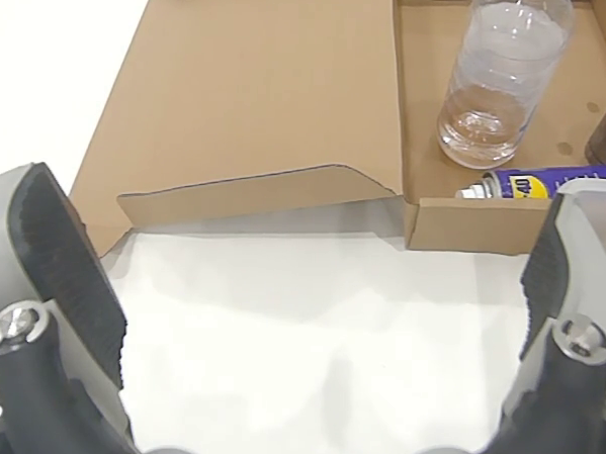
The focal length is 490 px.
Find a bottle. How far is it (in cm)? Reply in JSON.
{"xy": [514, 43], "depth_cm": 28.7}
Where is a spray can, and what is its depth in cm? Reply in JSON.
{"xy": [505, 181], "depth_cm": 33.4}
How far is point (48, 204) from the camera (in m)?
0.108
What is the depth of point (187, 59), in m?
0.464
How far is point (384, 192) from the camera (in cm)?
29.7
